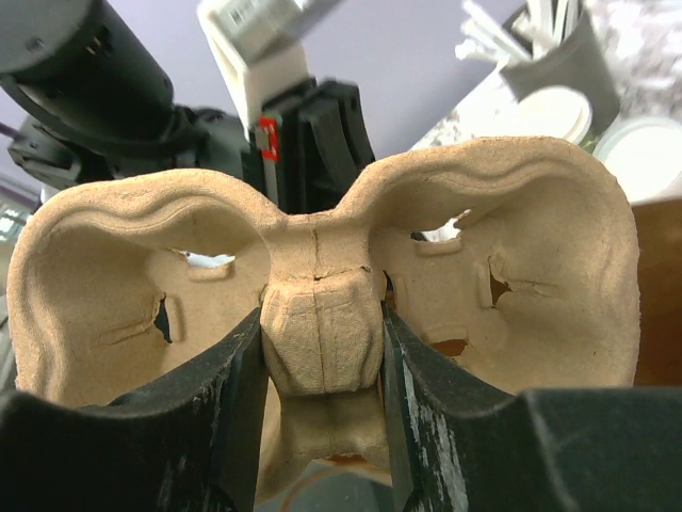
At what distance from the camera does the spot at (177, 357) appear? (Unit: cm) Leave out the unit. 17.0
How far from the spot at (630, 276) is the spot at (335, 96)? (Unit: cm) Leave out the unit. 14.1
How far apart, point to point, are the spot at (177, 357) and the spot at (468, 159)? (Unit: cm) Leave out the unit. 13.5
